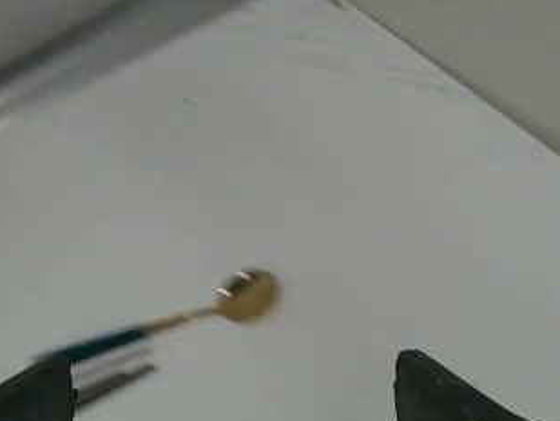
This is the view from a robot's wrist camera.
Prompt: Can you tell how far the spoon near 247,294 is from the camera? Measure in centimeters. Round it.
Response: 54 cm

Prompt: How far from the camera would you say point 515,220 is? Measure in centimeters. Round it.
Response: 58 cm

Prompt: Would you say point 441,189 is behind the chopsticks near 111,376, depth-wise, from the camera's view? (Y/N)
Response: Y

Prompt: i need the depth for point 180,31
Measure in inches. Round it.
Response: 30 in

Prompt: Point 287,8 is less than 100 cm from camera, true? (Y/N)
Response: Y

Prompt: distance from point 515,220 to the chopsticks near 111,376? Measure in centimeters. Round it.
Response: 34 cm

